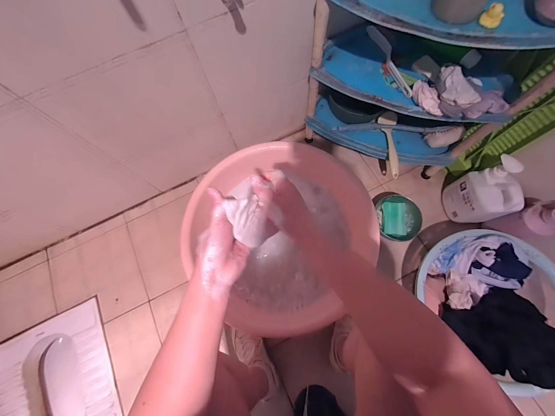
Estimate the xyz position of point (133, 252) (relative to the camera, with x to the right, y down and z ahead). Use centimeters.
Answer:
(-51.4, 15.7, 83.2)

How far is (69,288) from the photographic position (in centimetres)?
81.4

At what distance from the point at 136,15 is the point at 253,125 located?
0.452m

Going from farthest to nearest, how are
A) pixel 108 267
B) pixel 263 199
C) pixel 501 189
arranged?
pixel 108 267 → pixel 501 189 → pixel 263 199

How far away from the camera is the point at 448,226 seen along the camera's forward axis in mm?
776

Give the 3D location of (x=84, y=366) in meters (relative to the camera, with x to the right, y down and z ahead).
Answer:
(-0.606, 0.496, 0.731)

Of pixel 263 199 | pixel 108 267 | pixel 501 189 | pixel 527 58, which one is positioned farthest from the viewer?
pixel 108 267

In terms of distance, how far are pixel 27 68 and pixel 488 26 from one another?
0.785m

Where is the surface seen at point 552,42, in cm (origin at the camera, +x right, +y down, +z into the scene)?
(42.8, -25.9, 36.3)

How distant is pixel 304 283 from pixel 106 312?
66.0cm

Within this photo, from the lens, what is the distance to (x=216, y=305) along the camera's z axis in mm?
291

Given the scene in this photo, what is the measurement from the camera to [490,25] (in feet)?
1.243

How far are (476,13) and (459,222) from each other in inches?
23.18

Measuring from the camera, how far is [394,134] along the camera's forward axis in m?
0.739

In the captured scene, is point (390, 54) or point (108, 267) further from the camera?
point (108, 267)

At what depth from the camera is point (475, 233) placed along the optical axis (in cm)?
65.4

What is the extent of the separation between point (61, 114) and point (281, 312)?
729mm

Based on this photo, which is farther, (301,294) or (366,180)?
(366,180)

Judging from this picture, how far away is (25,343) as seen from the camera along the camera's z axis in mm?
761

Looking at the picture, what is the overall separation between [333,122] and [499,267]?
64.5 centimetres

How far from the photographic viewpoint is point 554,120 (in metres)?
0.511

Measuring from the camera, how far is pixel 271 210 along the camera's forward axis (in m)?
0.318

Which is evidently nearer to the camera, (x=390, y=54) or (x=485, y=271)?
(x=390, y=54)
